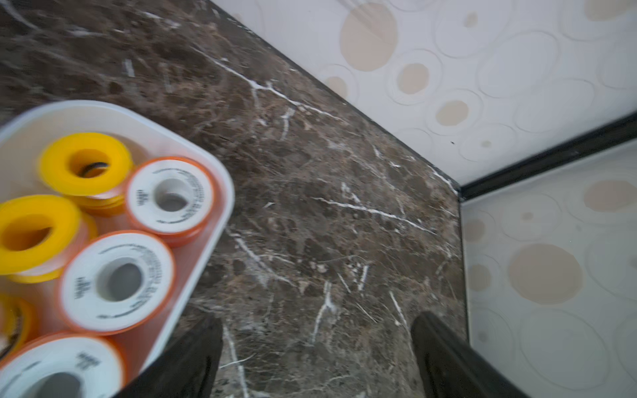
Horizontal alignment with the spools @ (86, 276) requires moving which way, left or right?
left
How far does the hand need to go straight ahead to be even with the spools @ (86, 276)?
59 mm
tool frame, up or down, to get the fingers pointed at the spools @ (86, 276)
down
